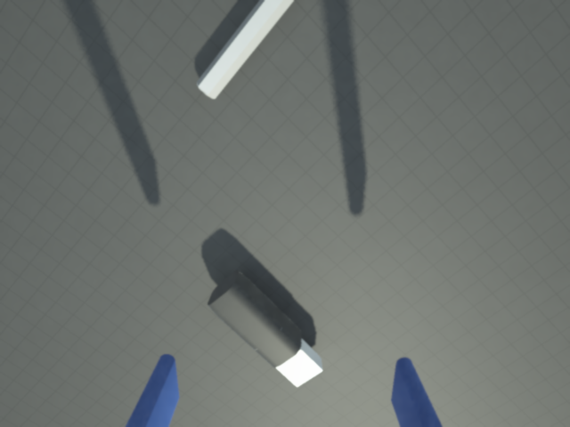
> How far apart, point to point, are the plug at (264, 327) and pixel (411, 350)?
2.8 inches.
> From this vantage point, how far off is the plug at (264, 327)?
5.4 inches.
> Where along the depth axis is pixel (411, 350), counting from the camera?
6.2 inches.
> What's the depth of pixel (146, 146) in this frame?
5.1 inches.
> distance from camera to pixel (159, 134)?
5.1 inches.
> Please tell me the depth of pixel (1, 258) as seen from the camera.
5.9 inches.
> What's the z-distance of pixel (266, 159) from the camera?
5.1 inches.
